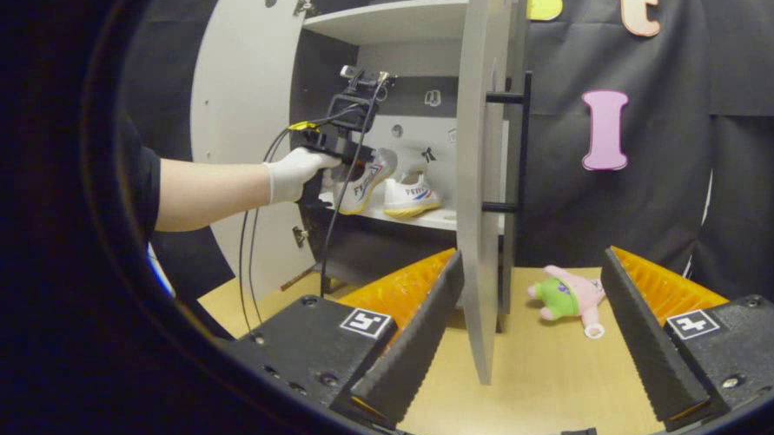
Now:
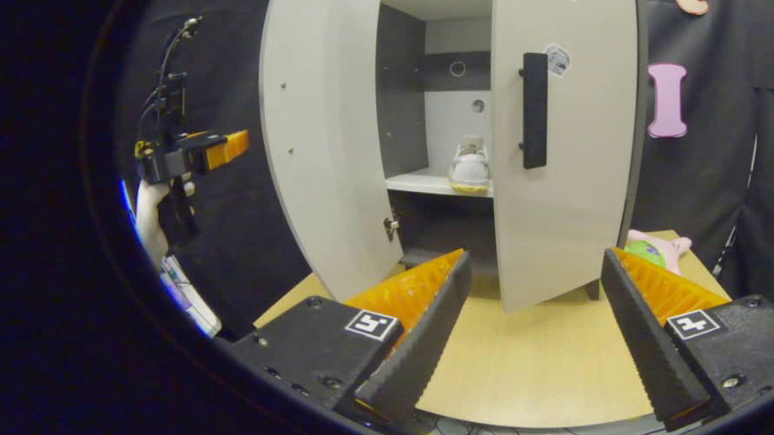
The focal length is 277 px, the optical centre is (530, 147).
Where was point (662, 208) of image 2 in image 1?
[600, 244]
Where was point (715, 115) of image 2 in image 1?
[664, 146]
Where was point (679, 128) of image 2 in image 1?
[618, 161]
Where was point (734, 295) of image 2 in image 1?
hidden
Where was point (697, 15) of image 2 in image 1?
[646, 37]
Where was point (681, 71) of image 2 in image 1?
[622, 99]
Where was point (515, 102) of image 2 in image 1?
moved
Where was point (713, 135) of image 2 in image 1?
[661, 166]
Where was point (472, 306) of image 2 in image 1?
hidden
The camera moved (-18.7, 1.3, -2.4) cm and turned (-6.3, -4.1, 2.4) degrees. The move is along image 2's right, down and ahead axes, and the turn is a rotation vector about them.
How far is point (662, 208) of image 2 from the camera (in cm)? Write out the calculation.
In image 1: (600, 244)
Lens distortion: too large to triangulate
Estimated depth ~ 102.1 cm
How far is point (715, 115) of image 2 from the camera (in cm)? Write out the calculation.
In image 1: (664, 146)
Lens distortion: too large to triangulate
Estimated depth ~ 91.2 cm
